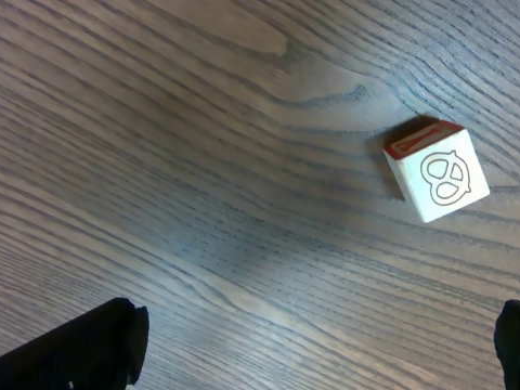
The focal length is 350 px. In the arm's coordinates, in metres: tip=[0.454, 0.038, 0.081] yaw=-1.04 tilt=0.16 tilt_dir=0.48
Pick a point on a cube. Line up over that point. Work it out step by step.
Cube: pixel (431, 158)
Going straight down, the gripper lands at: (306, 212)
Gap right in the image: about 0.049 m
Gap up in the image: about 0.034 m
Image right, in the arm's axes = (cos(yaw), sin(yaw)) = (cos(-1.04), sin(-1.04)) = (0.506, -0.862)
Image up, in the arm's axes = (-sin(yaw), cos(yaw)) = (0.862, 0.506)
Move = gap right * image right + gap up * image up = 0.049 * (0.506, -0.862) + 0.034 * (0.862, 0.506) = (0.054, -0.025) m
New position = tip + move = (0.454, 0.038) + (0.054, -0.025) = (0.508, 0.013) m
Distance to move = sqrt(0.054^2 + (-0.025)^2) = 0.060 m
Already lined up (within 0.02 m)? 0.060 >= 0.02, so no
